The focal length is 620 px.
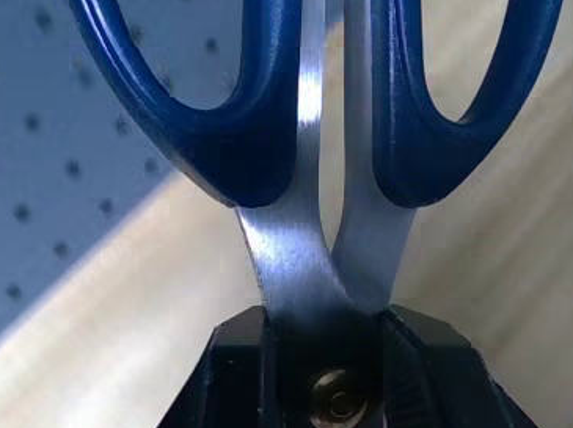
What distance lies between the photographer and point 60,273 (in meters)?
0.25

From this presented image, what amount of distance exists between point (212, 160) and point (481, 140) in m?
0.04

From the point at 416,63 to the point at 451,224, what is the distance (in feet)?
0.51

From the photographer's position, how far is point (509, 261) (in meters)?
0.22

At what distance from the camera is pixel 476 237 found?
22.9 cm

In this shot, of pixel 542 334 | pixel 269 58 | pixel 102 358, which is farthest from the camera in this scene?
pixel 102 358

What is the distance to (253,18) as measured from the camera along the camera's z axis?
84mm

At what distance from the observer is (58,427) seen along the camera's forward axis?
0.740 ft

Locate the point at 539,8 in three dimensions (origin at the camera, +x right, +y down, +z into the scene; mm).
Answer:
(37, -30, 95)

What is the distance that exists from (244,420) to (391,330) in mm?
30

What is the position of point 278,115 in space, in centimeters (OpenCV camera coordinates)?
(-0.1, -1.3, 8.2)

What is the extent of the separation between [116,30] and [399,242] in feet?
0.16

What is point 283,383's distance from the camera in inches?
3.61

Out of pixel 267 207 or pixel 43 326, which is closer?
pixel 267 207

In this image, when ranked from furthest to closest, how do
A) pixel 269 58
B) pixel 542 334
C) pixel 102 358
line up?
pixel 102 358 > pixel 542 334 > pixel 269 58

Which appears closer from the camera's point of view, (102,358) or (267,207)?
(267,207)

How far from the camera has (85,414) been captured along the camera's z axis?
8.89 inches

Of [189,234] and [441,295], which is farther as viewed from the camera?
[189,234]

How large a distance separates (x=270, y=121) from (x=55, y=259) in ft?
0.64

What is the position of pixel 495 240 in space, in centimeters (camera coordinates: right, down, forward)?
(7.5, 1.0, 22.7)

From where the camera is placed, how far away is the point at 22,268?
0.24m

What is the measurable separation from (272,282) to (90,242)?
0.19 m

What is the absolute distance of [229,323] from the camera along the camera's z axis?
9.0 centimetres
